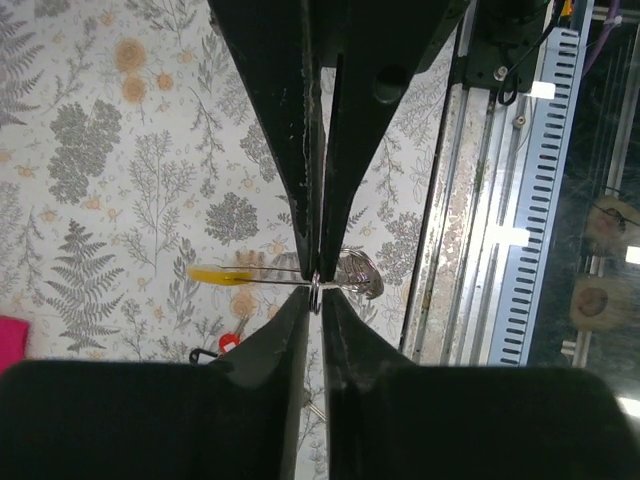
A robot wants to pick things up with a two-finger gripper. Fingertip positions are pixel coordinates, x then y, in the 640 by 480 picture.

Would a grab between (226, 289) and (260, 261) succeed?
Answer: No

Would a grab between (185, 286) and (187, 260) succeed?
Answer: No

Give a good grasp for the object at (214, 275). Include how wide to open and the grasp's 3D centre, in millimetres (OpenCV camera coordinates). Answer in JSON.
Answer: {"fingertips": [[223, 259], [224, 292]], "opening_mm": 38, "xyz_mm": [-111, 34, 437]}

